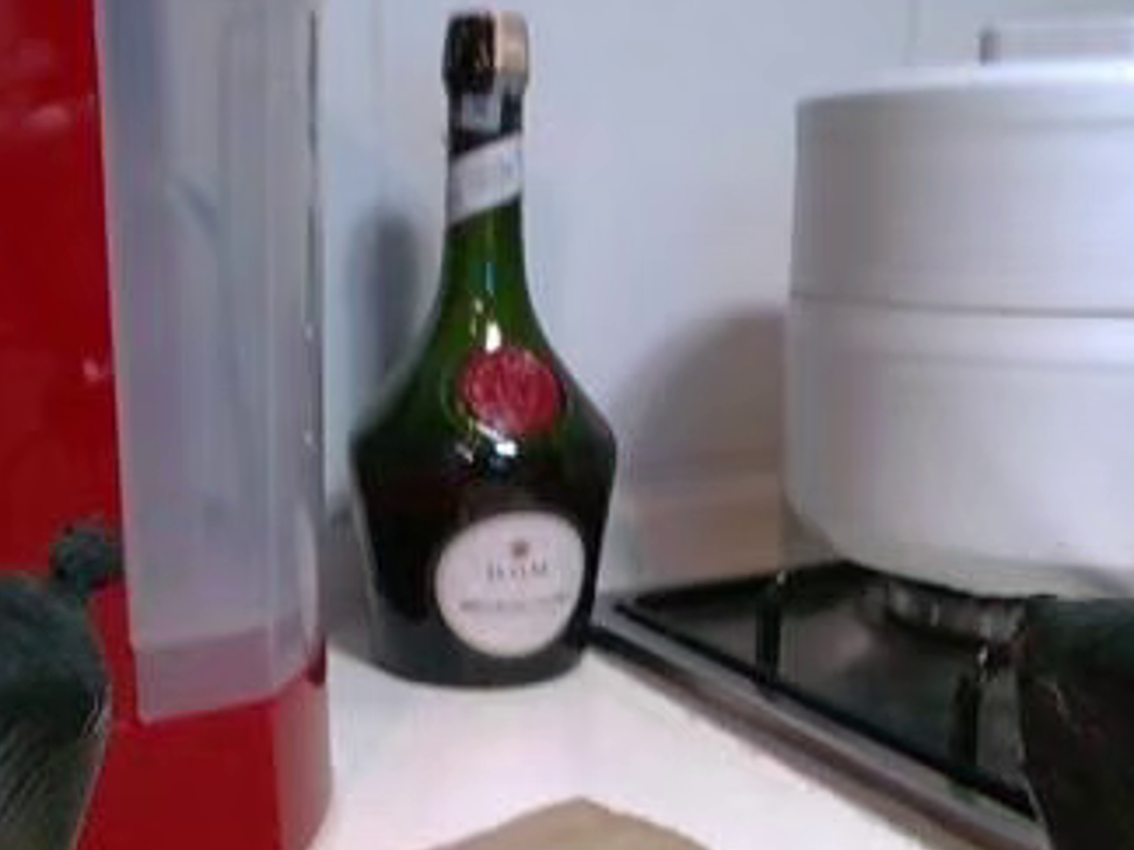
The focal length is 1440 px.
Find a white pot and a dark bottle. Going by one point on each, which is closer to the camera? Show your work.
White pot: at (1083, 344), depth ≈ 45.0 cm
Dark bottle: at (484, 452), depth ≈ 50.8 cm
Compare the depths: 45.0 < 50.8
Answer: white pot
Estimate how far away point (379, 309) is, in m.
0.597
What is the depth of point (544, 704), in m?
0.514
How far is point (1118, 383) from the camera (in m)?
0.450
